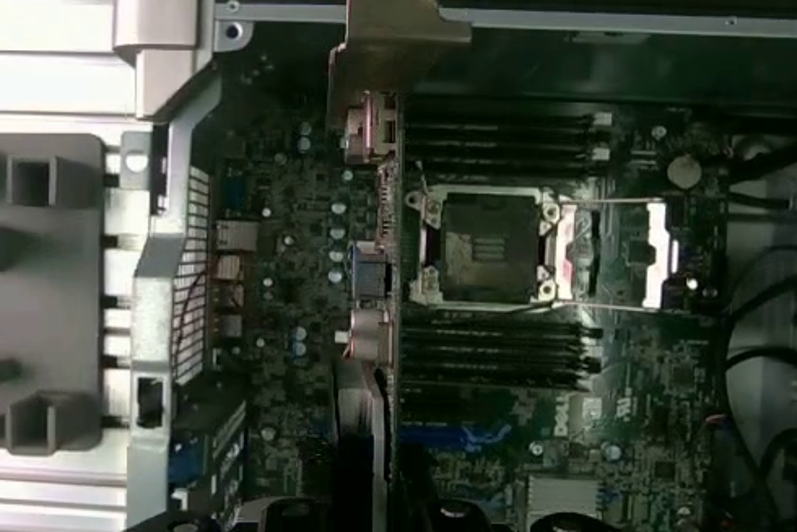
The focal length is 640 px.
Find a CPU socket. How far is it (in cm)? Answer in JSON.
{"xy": [485, 235], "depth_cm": 38.7}
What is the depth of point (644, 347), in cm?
38.6
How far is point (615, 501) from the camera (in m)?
0.389
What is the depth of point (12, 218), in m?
0.418
